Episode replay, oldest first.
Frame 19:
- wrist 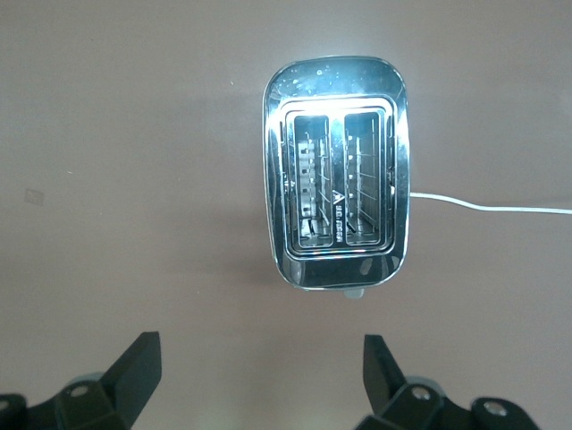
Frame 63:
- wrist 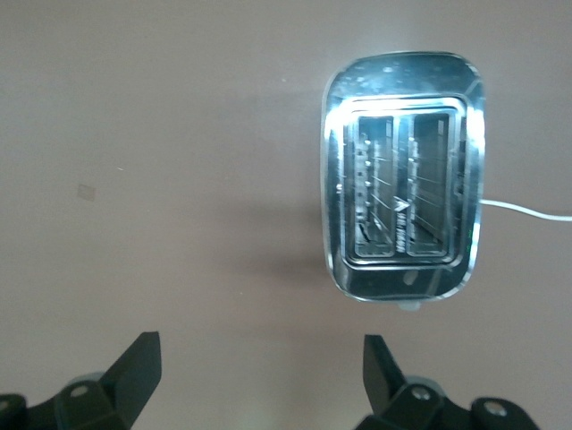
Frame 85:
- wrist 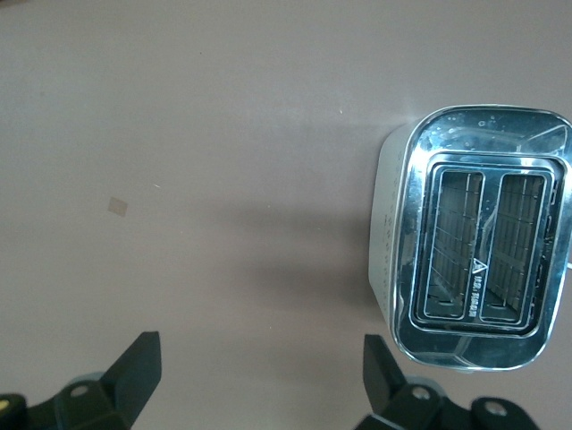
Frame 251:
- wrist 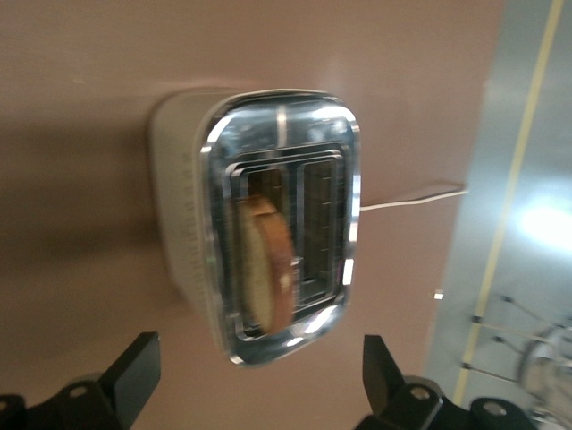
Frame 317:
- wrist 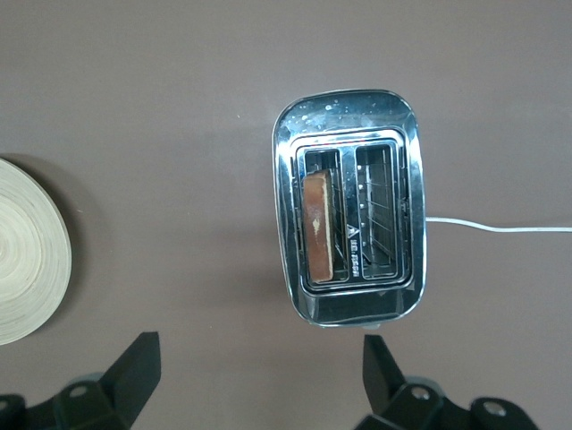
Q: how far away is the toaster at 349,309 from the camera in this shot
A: Approximately 37.6 cm.
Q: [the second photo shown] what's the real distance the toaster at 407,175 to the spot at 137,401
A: Approximately 29.5 cm.
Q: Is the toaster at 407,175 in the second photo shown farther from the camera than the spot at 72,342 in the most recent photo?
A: No.
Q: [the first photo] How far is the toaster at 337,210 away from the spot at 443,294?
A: Approximately 33.2 cm.
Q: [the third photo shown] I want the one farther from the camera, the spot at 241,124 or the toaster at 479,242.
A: The spot at 241,124.
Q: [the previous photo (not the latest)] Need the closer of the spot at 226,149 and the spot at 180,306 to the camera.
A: The spot at 226,149.
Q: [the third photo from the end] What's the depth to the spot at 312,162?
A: Approximately 49.7 cm.
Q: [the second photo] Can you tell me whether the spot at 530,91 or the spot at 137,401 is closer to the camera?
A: The spot at 137,401.
